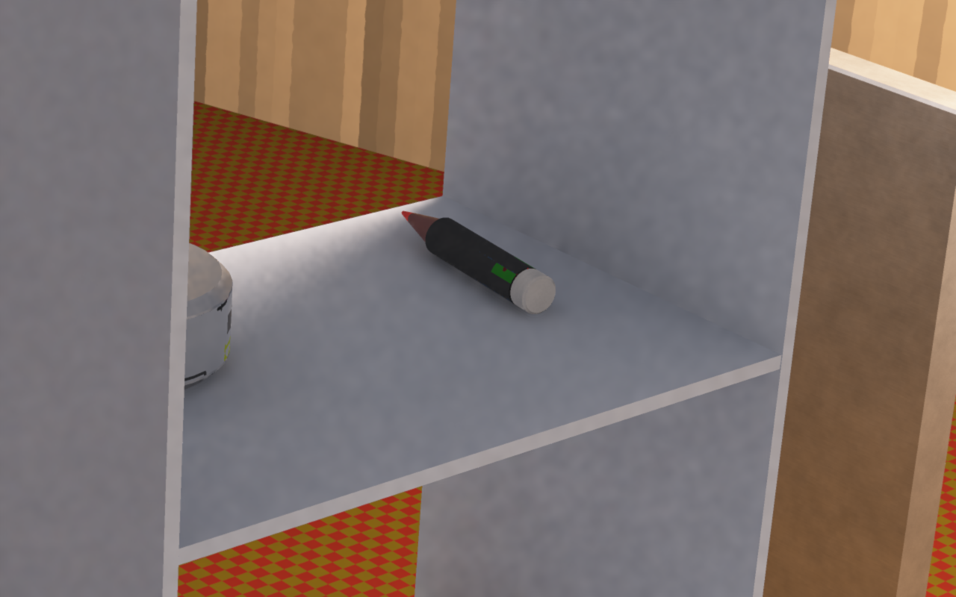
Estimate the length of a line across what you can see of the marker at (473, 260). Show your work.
Actual size ~ 1.6 cm
Edge pixels: (466, 274), (486, 240)
Apparent size = sqrt((486 - 466)**2 + (274 - 240)**2) = 39 px
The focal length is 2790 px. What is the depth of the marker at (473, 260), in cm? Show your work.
Depth = focal length * actual size / apparent size = 2790 * 1.6 / 39 = 114.5 cm
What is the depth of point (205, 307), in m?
1.009
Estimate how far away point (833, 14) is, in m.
1.037
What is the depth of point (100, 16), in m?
0.863
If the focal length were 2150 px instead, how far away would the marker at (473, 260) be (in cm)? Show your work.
Depth = focal length * actual size / apparent size = 2150 * 1.6 / 39 = 88.2 cm
